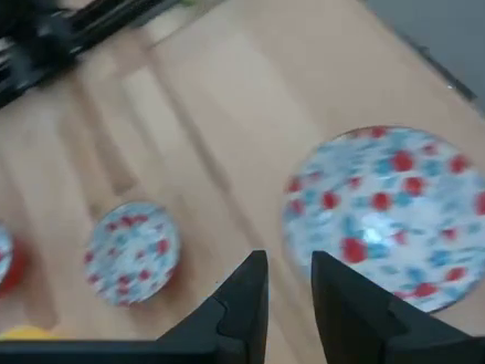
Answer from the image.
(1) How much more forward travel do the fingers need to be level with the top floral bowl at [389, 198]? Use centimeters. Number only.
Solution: 13.1
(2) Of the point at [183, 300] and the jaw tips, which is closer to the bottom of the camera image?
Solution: the point at [183, 300]
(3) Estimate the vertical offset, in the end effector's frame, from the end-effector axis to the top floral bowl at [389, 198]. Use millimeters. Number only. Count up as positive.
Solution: -27
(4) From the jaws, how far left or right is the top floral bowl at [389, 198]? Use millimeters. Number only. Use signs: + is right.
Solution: +81
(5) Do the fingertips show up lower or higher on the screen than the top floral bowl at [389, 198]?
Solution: lower
